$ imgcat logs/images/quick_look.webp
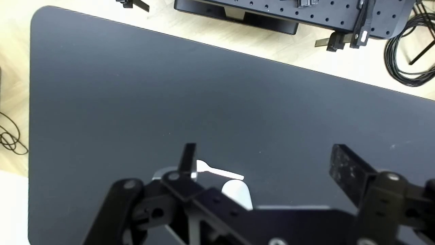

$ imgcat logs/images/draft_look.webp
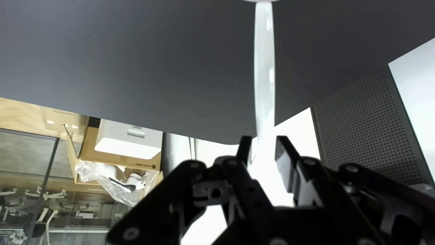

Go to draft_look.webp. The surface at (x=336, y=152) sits 91.3 centimetres from the camera.
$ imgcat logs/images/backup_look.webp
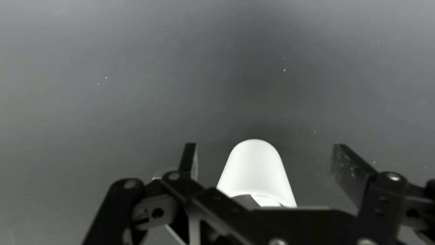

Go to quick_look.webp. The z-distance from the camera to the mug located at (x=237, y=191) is 57.2 centimetres.
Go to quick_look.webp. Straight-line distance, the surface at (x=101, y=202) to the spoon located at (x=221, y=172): 35.0 centimetres.
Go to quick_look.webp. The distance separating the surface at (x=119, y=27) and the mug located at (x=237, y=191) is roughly 45.3 centimetres.
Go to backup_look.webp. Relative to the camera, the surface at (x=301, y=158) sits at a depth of 32.3 centimetres.
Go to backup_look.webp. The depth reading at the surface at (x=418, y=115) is 28.5 centimetres.
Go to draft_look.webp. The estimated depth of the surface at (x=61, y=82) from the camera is 46.9 centimetres.
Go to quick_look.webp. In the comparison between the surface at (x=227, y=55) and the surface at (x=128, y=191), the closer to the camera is the surface at (x=128, y=191).
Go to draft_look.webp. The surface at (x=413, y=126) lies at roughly 73.6 centimetres from the camera.
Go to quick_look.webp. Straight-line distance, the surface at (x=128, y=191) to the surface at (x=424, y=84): 156.1 centimetres.
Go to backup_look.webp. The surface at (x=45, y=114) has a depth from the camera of 36.4 centimetres.
